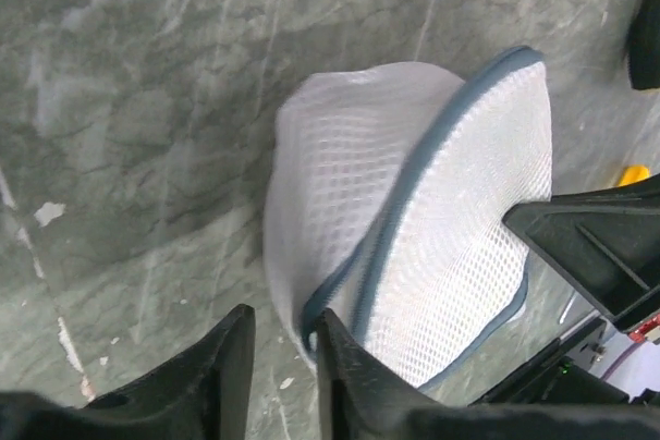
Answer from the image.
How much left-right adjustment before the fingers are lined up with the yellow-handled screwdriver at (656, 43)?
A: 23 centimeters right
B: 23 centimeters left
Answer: A
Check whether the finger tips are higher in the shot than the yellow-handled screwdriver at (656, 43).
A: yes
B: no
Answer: B
